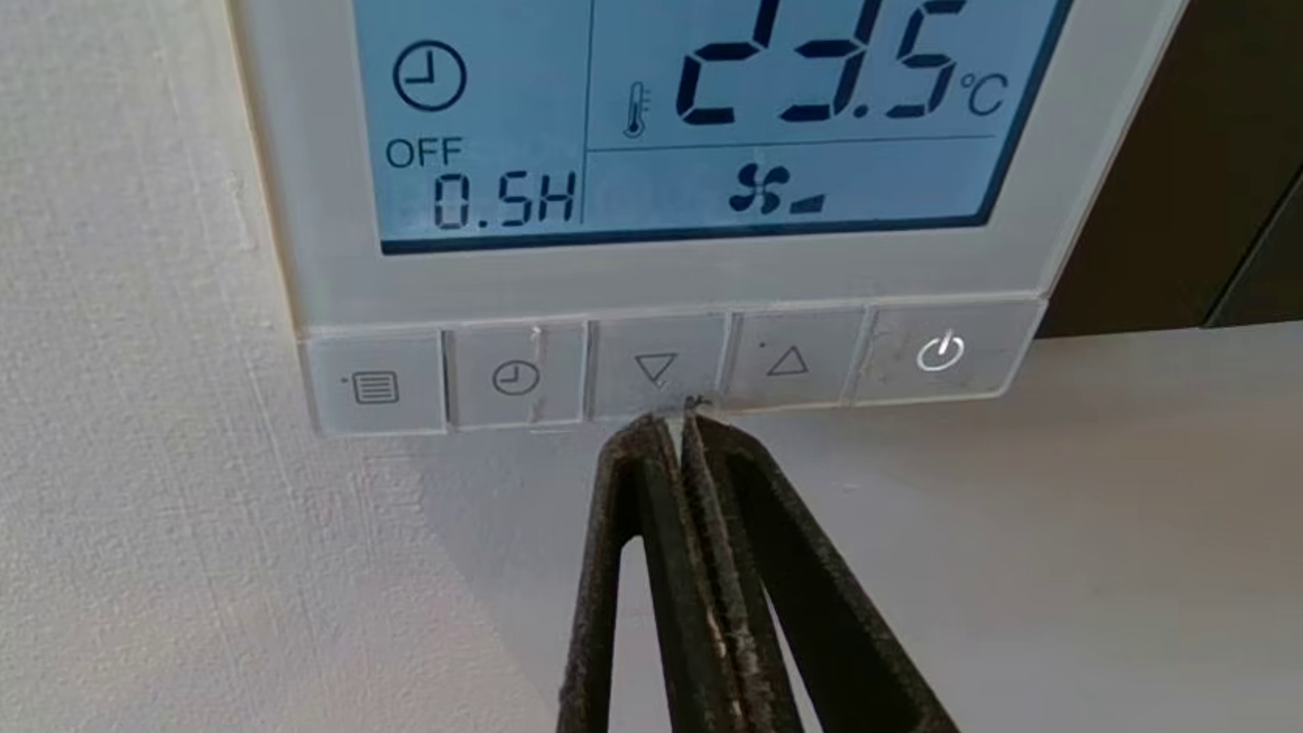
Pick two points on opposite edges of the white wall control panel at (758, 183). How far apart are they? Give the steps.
True span ≈ 8.2 cm
Endpoints: (265, 183), (1102, 183)
Apparent span = 1102 − 265 = 837 px
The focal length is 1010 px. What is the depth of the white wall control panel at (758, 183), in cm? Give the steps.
Distance = focal length × true span ÷ apparent span = 1010 × 8.2 ÷ 837 = 9.9 cm
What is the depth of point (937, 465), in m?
0.156
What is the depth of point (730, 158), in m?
0.093
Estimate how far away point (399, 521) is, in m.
0.151
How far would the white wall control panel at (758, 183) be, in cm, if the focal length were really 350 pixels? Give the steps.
Distance = focal length × true span ÷ apparent span = 350 × 8.2 ÷ 837 = 3.4 cm
